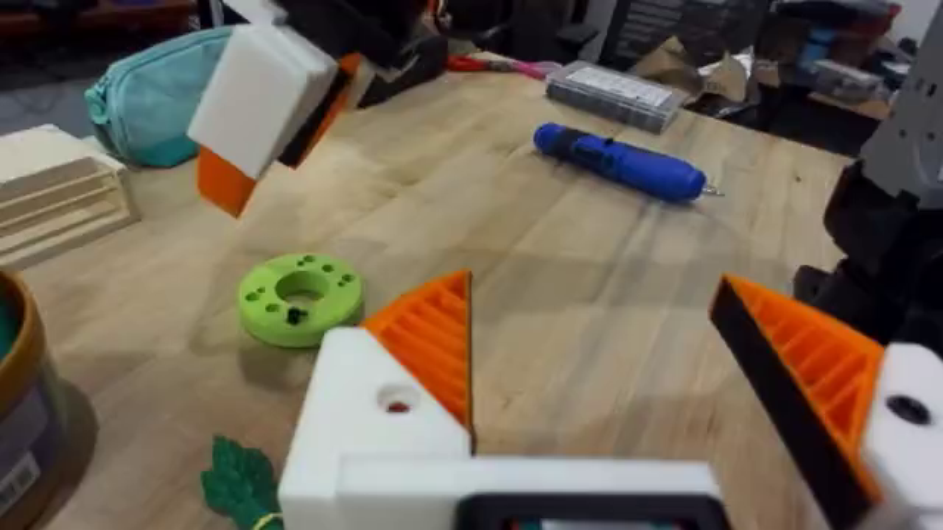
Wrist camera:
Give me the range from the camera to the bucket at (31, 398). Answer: 233 mm
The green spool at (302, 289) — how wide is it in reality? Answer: 85 mm
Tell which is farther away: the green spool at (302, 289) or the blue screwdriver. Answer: the blue screwdriver
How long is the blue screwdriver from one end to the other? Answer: 231 mm
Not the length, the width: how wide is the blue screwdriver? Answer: 41 mm
